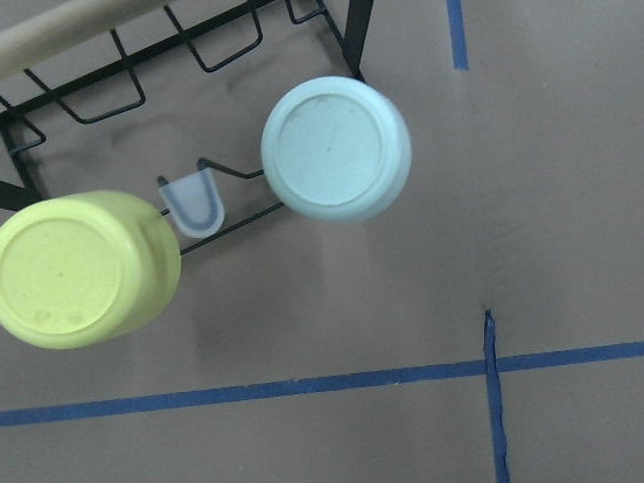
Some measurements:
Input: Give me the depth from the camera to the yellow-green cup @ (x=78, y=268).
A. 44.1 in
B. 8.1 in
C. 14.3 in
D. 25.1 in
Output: B. 8.1 in
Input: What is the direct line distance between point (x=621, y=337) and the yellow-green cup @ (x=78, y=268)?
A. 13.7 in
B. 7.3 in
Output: A. 13.7 in
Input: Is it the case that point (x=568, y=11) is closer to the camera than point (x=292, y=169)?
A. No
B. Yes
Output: A. No
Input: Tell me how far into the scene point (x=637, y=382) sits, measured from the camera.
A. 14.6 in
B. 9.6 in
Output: A. 14.6 in
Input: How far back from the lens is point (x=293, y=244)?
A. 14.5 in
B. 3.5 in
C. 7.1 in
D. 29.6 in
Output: A. 14.5 in
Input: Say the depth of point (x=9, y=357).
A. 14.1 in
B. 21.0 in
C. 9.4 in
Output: A. 14.1 in
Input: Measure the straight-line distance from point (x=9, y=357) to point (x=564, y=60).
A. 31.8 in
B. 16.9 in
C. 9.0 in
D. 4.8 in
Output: B. 16.9 in
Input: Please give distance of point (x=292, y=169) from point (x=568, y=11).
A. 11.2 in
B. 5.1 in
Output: A. 11.2 in
